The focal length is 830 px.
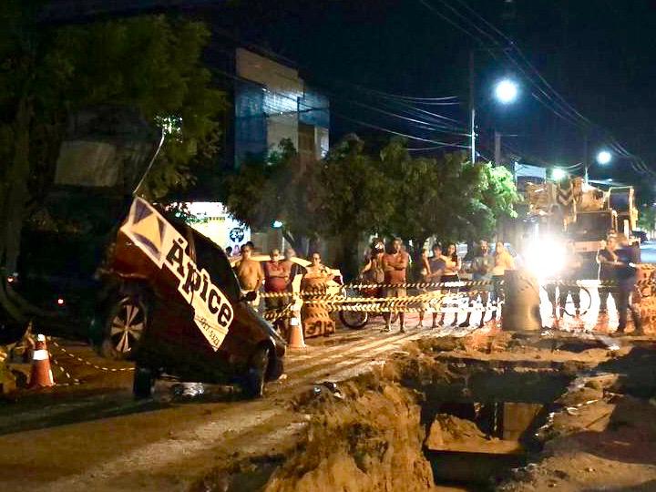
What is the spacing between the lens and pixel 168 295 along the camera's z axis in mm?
8469

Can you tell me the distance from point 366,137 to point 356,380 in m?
29.5

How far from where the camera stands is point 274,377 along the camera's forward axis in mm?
10102

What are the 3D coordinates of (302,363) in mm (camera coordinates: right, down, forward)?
(-377, 1776, 12555)

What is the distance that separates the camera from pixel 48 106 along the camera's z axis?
10242mm

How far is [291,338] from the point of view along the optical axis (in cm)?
1433

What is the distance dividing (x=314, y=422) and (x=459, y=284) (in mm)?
9612

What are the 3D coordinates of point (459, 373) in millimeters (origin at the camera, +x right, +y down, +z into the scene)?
(2073, 2001, 13133)

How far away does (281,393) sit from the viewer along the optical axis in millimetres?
10141

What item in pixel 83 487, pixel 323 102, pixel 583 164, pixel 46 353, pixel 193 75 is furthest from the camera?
pixel 583 164

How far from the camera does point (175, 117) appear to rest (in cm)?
1338

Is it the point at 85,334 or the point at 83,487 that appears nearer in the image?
the point at 83,487

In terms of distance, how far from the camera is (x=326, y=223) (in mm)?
25875

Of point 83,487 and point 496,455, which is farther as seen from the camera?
point 496,455

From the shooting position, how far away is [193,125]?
13562mm

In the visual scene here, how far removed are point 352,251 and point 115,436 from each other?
22228 millimetres

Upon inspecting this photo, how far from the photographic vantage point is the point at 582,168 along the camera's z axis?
60812 mm

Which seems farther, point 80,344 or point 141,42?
point 80,344

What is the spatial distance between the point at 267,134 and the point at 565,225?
12.4 meters

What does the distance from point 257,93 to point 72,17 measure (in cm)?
2376

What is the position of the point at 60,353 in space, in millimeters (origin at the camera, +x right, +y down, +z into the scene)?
(-4346, 1755, 13555)

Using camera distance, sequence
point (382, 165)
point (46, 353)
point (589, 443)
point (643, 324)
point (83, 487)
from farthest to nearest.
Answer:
point (382, 165) → point (643, 324) → point (46, 353) → point (589, 443) → point (83, 487)

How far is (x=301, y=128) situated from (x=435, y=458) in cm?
2312
